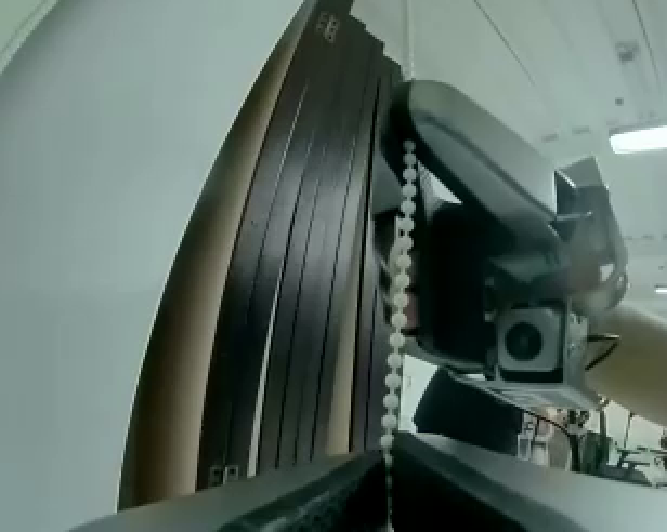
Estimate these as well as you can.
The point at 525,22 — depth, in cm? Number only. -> 132.9
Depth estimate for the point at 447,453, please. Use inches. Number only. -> 3.3
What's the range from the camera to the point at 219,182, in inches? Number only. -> 15.5
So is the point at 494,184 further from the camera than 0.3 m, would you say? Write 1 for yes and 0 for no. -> 0
